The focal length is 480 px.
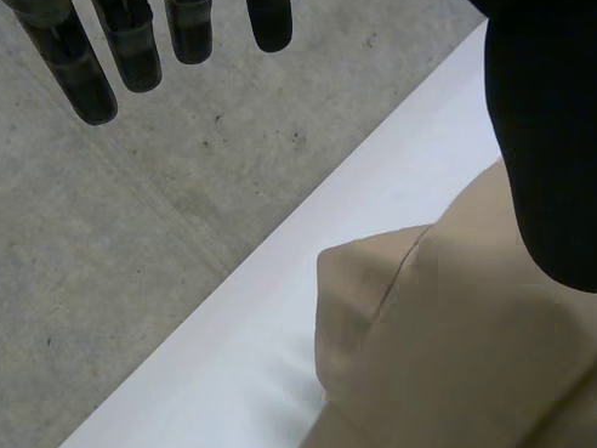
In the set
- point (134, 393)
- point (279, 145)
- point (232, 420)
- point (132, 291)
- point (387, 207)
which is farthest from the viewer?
point (279, 145)

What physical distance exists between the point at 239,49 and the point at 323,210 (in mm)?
267

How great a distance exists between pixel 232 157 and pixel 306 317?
0.339 meters

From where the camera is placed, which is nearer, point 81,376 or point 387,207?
point 387,207

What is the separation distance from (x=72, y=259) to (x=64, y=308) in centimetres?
6.0

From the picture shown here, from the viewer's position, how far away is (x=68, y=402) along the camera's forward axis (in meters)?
0.559

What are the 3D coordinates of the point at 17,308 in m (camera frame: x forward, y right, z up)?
(0.539, -0.327, -0.099)

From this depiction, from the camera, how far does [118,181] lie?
59.0 cm

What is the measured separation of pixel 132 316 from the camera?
594 millimetres

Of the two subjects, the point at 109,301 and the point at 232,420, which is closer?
the point at 232,420

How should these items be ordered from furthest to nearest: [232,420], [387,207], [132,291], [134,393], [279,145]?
1. [279,145]
2. [132,291]
3. [134,393]
4. [387,207]
5. [232,420]

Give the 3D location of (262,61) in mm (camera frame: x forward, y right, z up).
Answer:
(677, -51, 231)

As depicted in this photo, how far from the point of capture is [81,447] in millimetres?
493

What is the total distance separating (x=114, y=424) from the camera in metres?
0.480

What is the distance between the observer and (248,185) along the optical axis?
0.664 metres

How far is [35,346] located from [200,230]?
241 millimetres

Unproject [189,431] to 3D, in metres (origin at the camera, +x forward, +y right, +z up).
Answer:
(0.355, -0.083, -0.157)

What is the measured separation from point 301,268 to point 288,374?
0.511 ft

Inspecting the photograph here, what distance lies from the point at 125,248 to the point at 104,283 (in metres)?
0.050

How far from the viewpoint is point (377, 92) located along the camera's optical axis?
2.495 ft

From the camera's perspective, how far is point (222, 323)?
19.76 inches

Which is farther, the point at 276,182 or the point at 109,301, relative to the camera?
the point at 276,182

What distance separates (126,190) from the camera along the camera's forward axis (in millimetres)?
594
